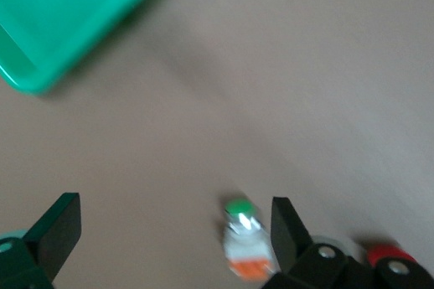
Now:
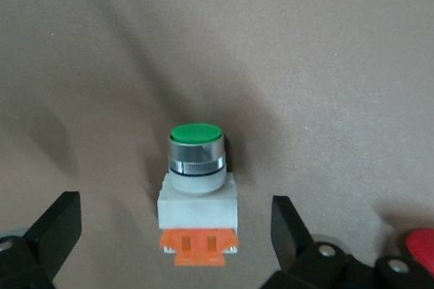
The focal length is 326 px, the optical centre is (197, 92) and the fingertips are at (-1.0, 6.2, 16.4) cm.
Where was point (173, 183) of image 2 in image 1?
[230, 233]
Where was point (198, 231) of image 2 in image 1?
[247, 258]
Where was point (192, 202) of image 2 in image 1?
[241, 243]
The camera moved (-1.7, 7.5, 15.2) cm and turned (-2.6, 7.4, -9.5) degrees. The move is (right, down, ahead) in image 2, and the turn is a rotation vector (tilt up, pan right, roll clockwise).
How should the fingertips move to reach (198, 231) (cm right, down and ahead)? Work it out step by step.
Match in image 1: (247, 258)
Lens distortion: small, but there's too little parallax to triangulate reliably
Depth ≈ 14.7 cm
Right of the camera = (x − centre x) × depth / focal length = (198 − 197) × 14.7 / 326 = 0.0 cm
Down from the camera = (y − centre y) × depth / focal length = (231 − 92) × 14.7 / 326 = 6.3 cm
Offset = (right, down, depth) − fingertips = (0.0, 6.3, 14.7) − (-1.0, 6.2, 16.4) = (1.0, 0.1, -1.7) cm
Would the fingertips close on that exact spot? yes
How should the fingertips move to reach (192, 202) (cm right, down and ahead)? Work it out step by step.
Match in image 1: (241, 243)
Lens distortion: small, but there's too little parallax to triangulate reliably
Depth ≈ 14.4 cm
Right of the camera = (x − centre x) × depth / focal length = (192 − 197) × 14.4 / 326 = -0.2 cm
Down from the camera = (y − centre y) × depth / focal length = (202 − 92) × 14.4 / 326 = 4.9 cm
Offset = (right, down, depth) − fingertips = (-0.2, 4.9, 14.4) − (-1.0, 6.2, 16.4) = (0.8, -1.3, -2.0) cm
Would the fingertips close on that exact spot? maybe
